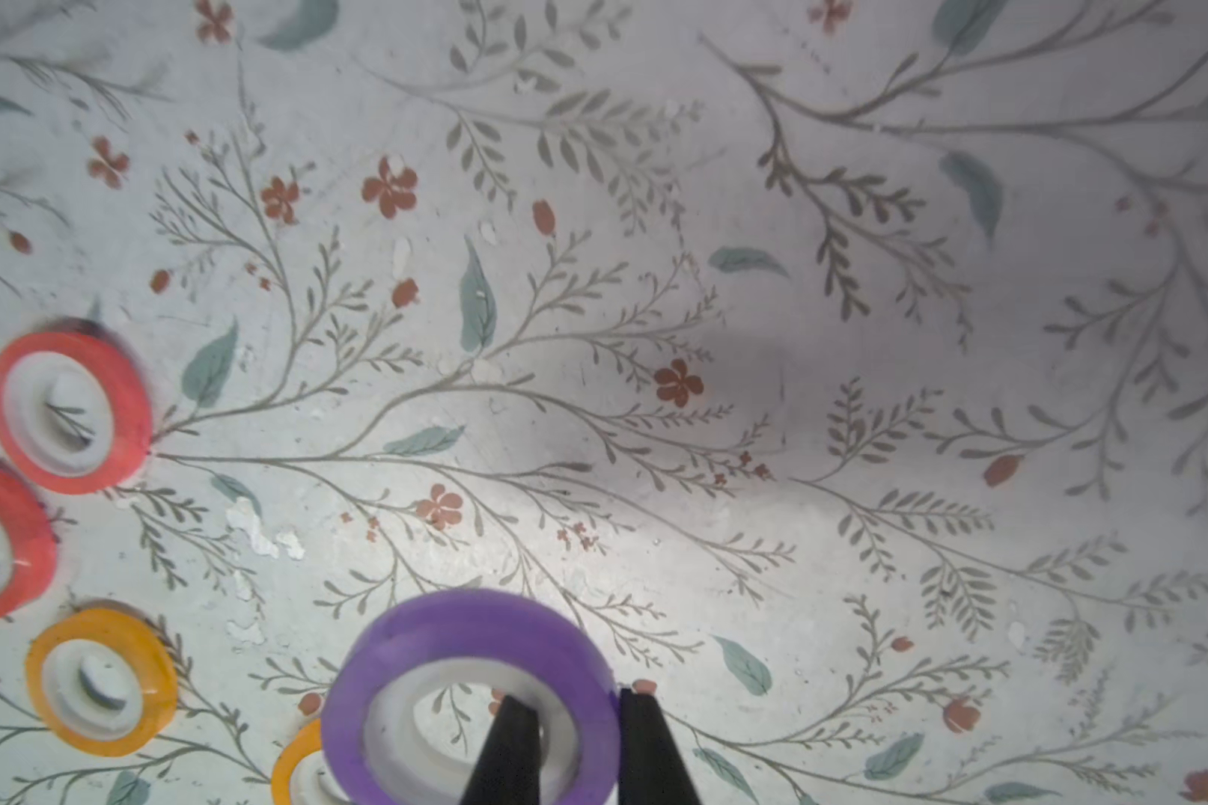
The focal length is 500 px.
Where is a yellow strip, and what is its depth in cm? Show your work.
Position in the image: (102, 625)
Opposite edges: (68, 618), (137, 749)
Apparent size = √((137 - 68)² + (749 - 618)²) = 148 px
Physical size ≈ 5.4 cm
Distance from the camera = focal length · physical size / apparent size = 500 · 5.4 / 148 = 18.2 cm
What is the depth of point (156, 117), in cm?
15.9
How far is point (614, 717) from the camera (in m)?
0.089
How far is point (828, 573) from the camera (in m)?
0.167
